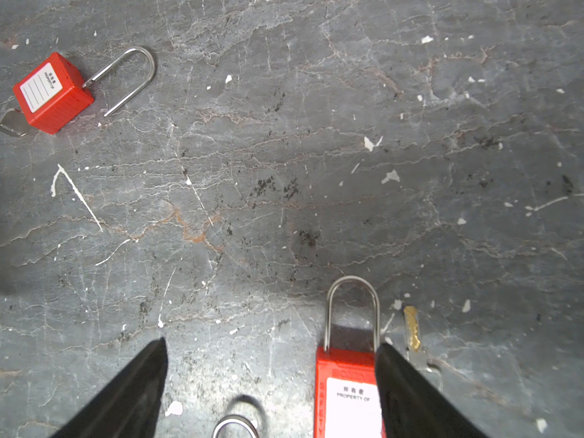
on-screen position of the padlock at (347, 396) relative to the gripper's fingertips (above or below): Below.
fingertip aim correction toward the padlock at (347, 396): 41 mm to the right and 57 mm down.
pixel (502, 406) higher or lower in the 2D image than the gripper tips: Lower.
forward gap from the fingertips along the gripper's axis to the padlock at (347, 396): 18 mm.
